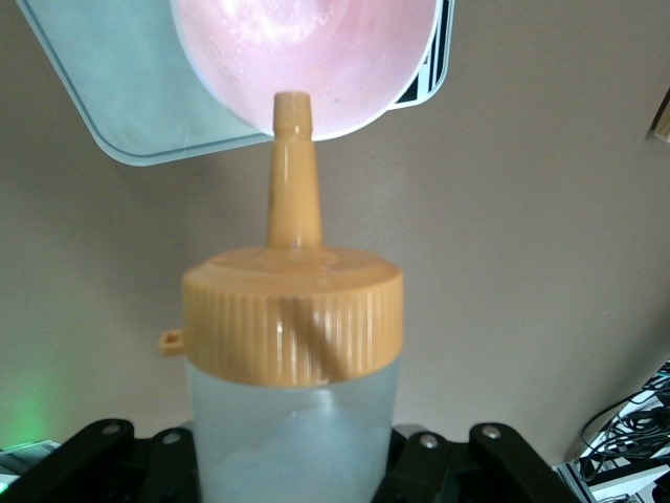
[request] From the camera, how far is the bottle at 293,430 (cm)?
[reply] 7.5 centimetres from the camera.
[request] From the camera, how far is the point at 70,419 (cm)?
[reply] 42.8 centimetres from the camera.
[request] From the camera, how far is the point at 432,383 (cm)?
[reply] 56.1 centimetres from the camera.
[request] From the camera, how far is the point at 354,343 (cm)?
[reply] 8.0 centimetres from the camera.
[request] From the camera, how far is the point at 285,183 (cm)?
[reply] 10.1 centimetres from the camera.
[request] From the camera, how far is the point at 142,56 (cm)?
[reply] 18.4 centimetres from the camera.
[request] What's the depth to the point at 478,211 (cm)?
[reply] Close to 35.4 centimetres.
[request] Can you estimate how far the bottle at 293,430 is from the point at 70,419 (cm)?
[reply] roughly 47.2 centimetres
